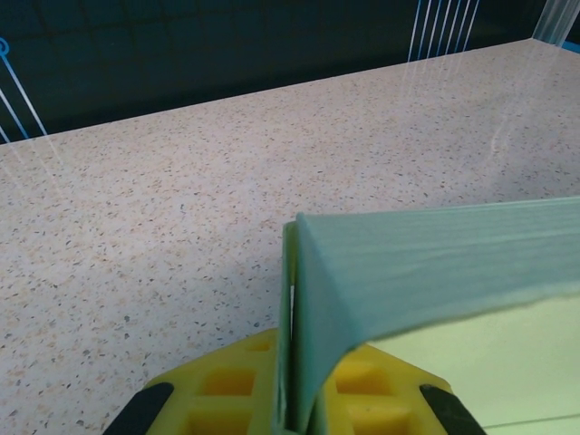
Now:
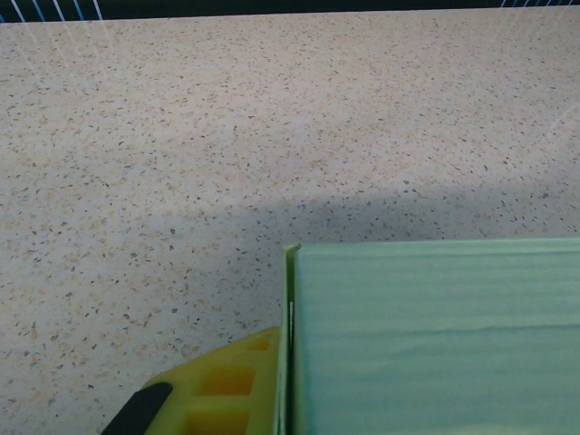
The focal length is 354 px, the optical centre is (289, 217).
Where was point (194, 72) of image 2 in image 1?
[138, 164]
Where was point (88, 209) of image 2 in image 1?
[35, 315]
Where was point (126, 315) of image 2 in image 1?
[80, 421]
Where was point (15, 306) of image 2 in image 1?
out of view
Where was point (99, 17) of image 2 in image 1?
[43, 133]
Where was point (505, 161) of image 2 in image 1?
[442, 185]
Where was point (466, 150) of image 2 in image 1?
[404, 183]
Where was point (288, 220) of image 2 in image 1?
[245, 283]
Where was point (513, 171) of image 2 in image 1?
[451, 193]
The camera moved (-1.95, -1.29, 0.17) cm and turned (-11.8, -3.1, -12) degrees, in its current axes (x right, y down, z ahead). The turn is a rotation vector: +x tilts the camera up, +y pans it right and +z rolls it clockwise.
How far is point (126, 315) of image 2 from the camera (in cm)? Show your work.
Same point in image 1: (80, 421)
Lens distortion: small
With the camera's turn undone = (80, 421) rotated by (11.8, 3.1, 12) degrees = (93, 290)
Parallax in x = 93 - 126 = -33 px
Pixels from centre = 93 - 289 = -196 px
Depth = (focal length * move right - pixels from centre * move ahead) / parallax = (354 * (-1.95) - (-196) * 0.17) / (-33) = (-690.3 - (-33.32)) / (-33) = -656.98 / (-33) = 19.9 cm
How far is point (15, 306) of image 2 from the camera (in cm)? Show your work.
Same point in image 1: out of view, so can't triangulate
Estimated depth ≈ 19.0 cm
